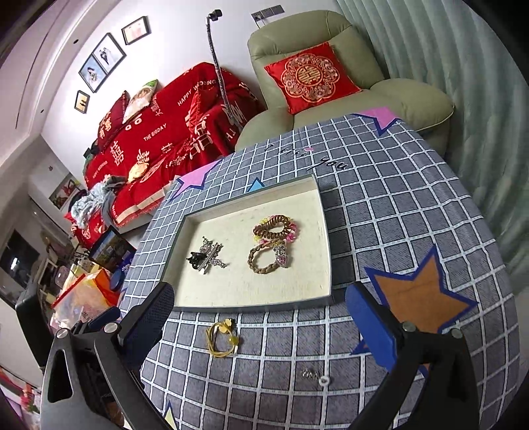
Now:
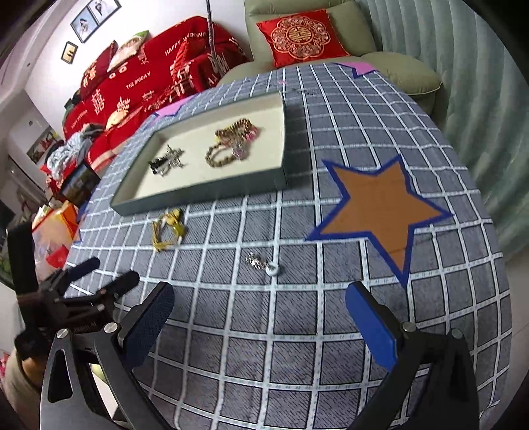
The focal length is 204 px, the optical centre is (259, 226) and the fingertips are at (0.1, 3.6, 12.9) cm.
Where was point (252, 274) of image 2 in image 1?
[307, 383]
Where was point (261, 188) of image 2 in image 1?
[310, 305]
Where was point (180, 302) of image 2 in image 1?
[244, 402]
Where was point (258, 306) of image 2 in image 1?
[313, 406]
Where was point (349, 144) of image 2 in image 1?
[388, 241]
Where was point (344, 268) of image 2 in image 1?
[381, 373]
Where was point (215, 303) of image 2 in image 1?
[276, 404]
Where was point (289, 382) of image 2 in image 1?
out of view
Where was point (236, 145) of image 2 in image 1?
[279, 251]
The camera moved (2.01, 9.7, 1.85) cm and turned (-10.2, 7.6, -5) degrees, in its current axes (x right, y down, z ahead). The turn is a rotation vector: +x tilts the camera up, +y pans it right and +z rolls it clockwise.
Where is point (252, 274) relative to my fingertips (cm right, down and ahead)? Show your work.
Match in image 1: (307, 383)
Lens distortion: too large to triangulate
Depth by eye ≈ 18.1 cm
Right of the camera = (x − centre x) × depth ÷ focal length = (252 − 259) × 18.1 ÷ 204 = -0.6 cm
Down from the camera = (y − centre y) × depth ÷ focal length = (274 − 226) × 18.1 ÷ 204 = 4.3 cm
From the fingertips = (right, down, depth) − fingertips = (-0.6, 4.3, 18.1) − (0.1, 3.6, 12.9) = (-0.7, 0.7, 5.2) cm
If I closed now, would that point be between the fingertips? no
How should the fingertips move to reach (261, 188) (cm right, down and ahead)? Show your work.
Match in image 1: (310, 305)
Lens distortion: too large to triangulate
Depth by eye ≈ 21.8 cm
Right of the camera = (x − centre x) × depth ÷ focal length = (261 − 259) × 21.8 ÷ 204 = 0.2 cm
Down from the camera = (y − centre y) × depth ÷ focal length = (188 − 226) × 21.8 ÷ 204 = -4.1 cm
From the fingertips = (right, down, depth) − fingertips = (0.2, -4.1, 21.8) − (0.1, 3.6, 12.9) = (0.1, -7.7, 8.9) cm
If I closed now, would that point be between the fingertips? no
